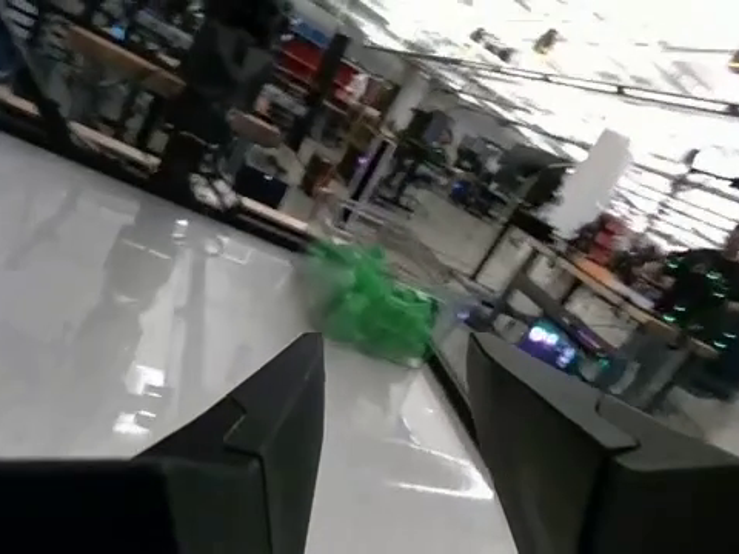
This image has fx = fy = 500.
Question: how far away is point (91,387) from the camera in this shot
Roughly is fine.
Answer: Roughly 31cm

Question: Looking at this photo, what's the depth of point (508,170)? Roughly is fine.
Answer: Roughly 410cm

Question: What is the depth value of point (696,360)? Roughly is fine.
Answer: Roughly 350cm

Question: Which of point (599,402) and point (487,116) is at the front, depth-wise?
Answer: Point (599,402)

